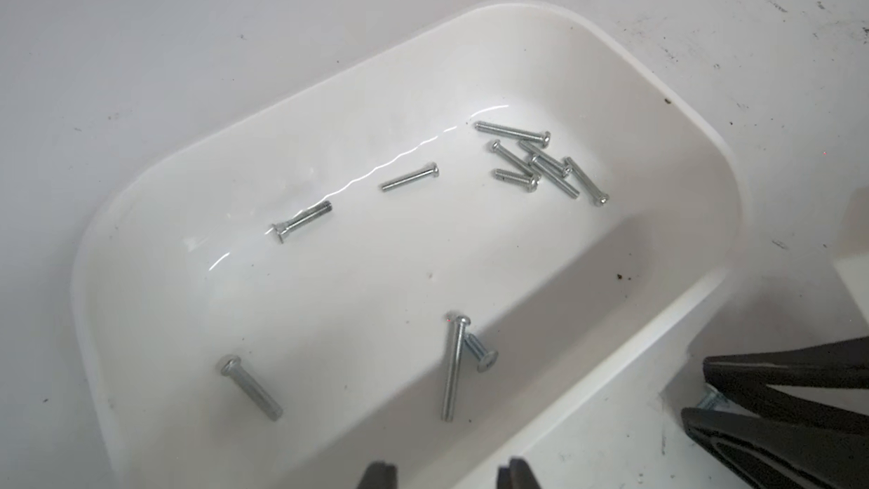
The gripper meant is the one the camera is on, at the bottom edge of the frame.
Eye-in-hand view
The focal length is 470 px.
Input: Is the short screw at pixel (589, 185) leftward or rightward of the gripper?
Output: right
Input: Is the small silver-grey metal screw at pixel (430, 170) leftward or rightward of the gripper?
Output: left
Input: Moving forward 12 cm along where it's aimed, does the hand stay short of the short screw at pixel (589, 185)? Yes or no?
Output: yes
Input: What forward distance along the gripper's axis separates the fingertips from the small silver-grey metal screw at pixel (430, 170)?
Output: 18.5 cm
